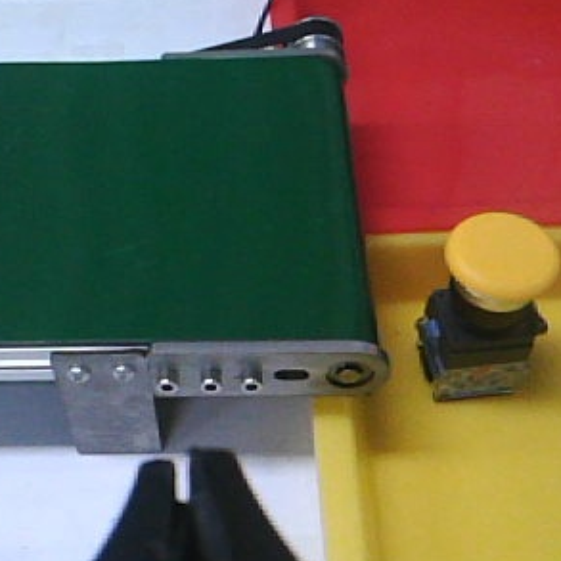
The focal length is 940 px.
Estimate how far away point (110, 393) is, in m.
0.33
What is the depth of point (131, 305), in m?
0.33
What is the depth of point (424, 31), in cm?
52.1
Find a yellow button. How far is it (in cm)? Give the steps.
Pixel: (502, 257)
Endpoints: (465, 221), (538, 294)
Apparent size = sqrt((538 - 465)^2 + (294 - 221)^2) = 103 px
True size ≈ 3.5 cm
Depth = focal length * true size / apparent size = 940 * 3.5 / 103 = 31.9 cm
